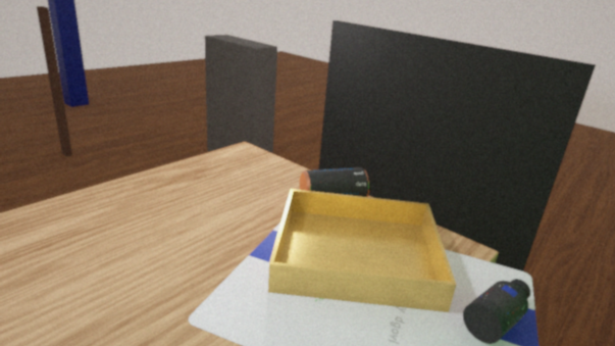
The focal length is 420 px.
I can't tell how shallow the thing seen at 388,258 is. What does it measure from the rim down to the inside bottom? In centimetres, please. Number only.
4.2

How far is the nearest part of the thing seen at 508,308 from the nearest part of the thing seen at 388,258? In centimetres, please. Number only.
2.2

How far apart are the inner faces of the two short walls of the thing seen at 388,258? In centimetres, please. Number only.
23.4

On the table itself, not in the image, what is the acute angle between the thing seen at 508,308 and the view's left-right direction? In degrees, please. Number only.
40

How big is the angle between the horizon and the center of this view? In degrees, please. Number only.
25

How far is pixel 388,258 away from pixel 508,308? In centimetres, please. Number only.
19.0

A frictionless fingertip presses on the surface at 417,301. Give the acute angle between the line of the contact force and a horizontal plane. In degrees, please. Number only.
0

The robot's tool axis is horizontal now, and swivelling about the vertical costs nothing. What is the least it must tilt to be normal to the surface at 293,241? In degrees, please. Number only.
90

